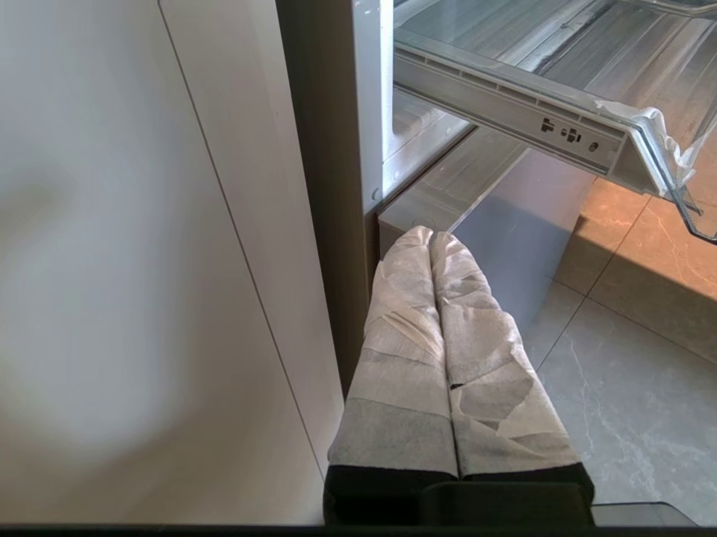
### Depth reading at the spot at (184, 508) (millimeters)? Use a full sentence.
From the lens, the spot at (184, 508) is about 391 mm away.

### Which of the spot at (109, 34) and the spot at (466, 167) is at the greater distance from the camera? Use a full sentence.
Of the spot at (109, 34) and the spot at (466, 167), the one farther from the camera is the spot at (466, 167).

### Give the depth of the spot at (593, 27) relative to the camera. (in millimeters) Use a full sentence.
The camera sees the spot at (593, 27) at a depth of 493 mm.

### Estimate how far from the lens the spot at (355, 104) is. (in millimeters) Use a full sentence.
Seen from the camera, the spot at (355, 104) lies at a depth of 305 mm.

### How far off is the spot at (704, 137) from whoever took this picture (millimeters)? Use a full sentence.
In camera coordinates, the spot at (704, 137) has a depth of 326 mm.

